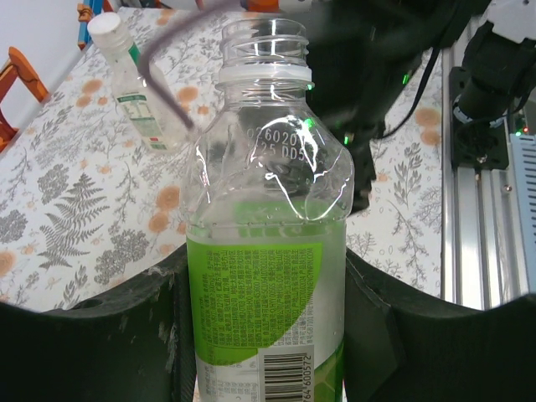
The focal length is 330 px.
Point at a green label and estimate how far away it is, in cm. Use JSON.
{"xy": [252, 291], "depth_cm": 9.4}
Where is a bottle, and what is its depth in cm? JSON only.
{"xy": [266, 194], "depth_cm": 9.2}
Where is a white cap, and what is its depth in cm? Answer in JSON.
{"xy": [109, 31], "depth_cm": 35.5}
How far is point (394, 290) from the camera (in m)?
0.09
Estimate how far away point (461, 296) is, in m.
0.37
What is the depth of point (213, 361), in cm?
10.1
